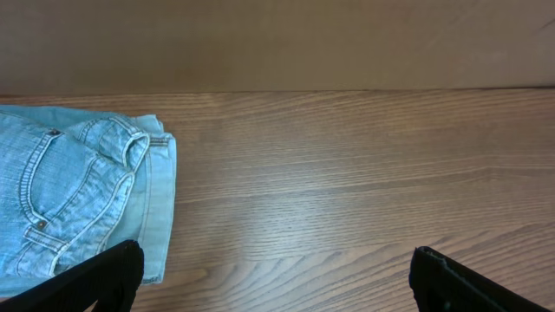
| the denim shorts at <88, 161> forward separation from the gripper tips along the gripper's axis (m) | 0.217 |
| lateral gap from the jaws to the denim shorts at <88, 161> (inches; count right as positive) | -8.7 |
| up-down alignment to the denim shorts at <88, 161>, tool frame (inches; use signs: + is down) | 3.0 |
